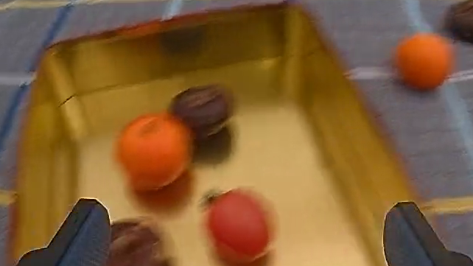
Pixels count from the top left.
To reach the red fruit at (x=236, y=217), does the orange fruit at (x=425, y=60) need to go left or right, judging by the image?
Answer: left
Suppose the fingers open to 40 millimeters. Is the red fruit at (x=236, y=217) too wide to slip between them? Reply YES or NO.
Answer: NO
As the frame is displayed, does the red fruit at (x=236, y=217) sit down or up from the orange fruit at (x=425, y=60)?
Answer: down
